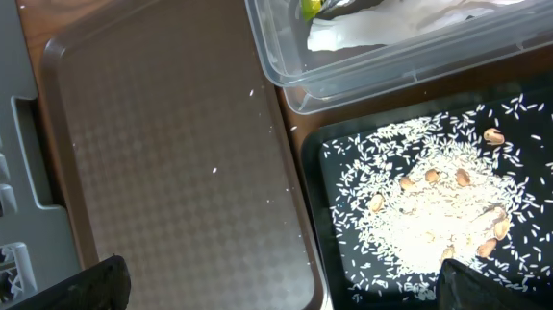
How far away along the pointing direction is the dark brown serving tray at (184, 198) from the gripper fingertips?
roughly 24.0 centimetres
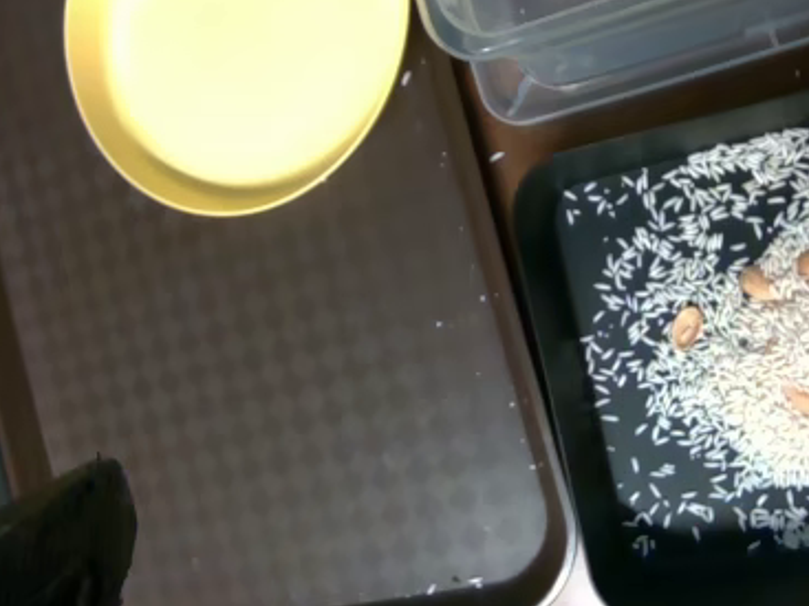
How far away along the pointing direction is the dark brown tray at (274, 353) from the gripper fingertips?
roughly 22.9 centimetres
